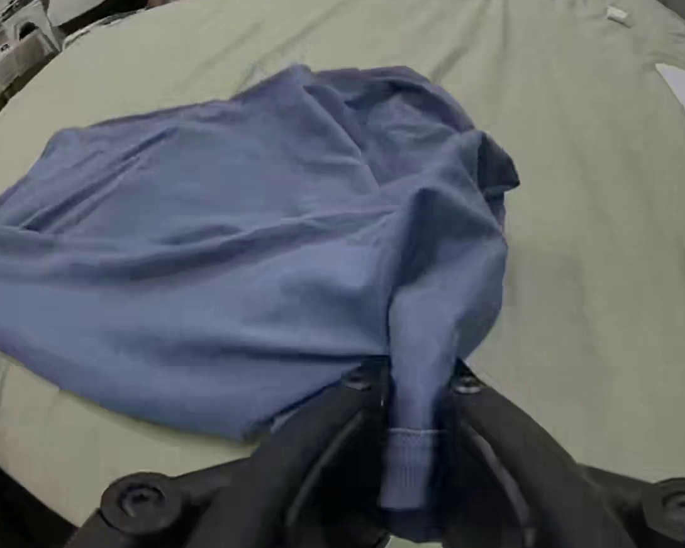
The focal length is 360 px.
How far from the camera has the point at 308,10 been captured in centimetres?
55.3

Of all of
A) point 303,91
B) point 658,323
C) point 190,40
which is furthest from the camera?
point 190,40

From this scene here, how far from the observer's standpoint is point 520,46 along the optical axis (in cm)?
38.0

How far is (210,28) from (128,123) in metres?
0.360

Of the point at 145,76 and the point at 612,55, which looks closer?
the point at 612,55

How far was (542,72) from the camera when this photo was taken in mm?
339

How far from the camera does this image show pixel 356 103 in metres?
0.303

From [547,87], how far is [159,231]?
1.369 feet

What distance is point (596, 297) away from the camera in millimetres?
200

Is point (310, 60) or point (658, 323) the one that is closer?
point (658, 323)

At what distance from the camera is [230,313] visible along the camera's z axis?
0.635 feet

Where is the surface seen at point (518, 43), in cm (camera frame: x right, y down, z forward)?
(23.9, -32.1, 38.5)

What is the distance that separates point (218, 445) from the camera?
0.181m

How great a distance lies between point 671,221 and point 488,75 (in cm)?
26.4

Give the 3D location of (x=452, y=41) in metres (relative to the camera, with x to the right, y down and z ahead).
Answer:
(0.142, -0.320, 0.405)

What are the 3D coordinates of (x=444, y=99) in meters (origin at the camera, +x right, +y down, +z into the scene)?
(0.085, -0.151, 0.275)

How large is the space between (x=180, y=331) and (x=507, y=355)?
7.43 inches

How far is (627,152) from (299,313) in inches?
12.98

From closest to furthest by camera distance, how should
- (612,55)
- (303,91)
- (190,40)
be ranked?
1. (303,91)
2. (612,55)
3. (190,40)

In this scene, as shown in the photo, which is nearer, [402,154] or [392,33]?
[402,154]

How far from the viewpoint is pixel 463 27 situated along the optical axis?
42.9cm

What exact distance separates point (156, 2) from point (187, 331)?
2270 mm

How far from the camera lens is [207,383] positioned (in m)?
0.180
